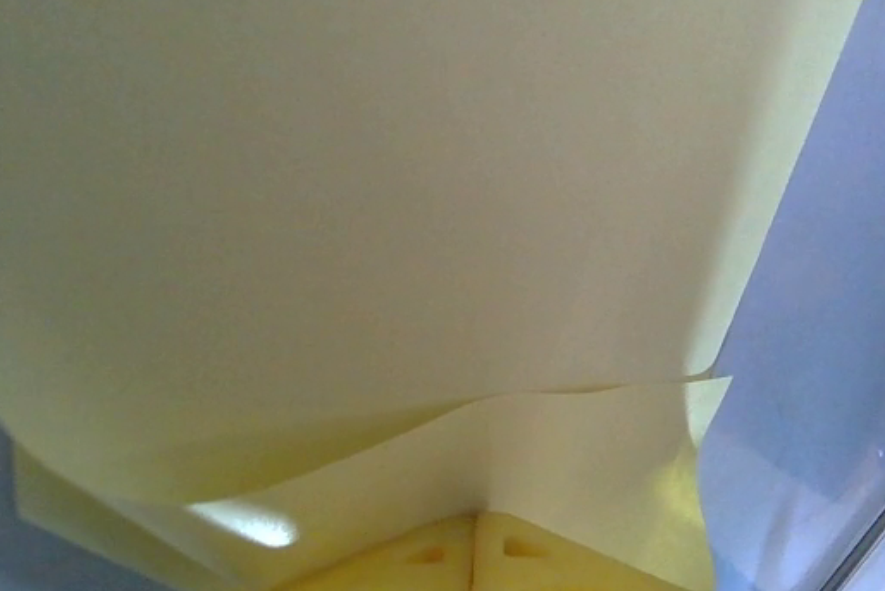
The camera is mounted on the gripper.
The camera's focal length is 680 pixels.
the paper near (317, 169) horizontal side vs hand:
left
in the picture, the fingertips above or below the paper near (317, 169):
below
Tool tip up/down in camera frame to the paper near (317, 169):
up
